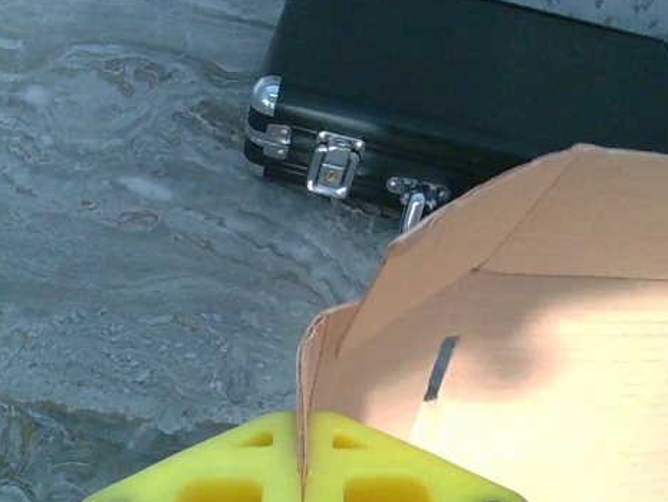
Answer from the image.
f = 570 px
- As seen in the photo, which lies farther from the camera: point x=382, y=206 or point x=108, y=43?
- point x=108, y=43
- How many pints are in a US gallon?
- There are 8 US pints in a US gallon.
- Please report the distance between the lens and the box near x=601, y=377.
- 6.2 inches
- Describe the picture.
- A yellow gripper pinches the edge of an open cardboard box beside a black case with metal latches on a grey marbled surface.
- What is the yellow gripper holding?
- The edge of a cardboard box
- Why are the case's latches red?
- They aren't red; they're silver.
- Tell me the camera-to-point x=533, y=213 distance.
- 4.6 inches
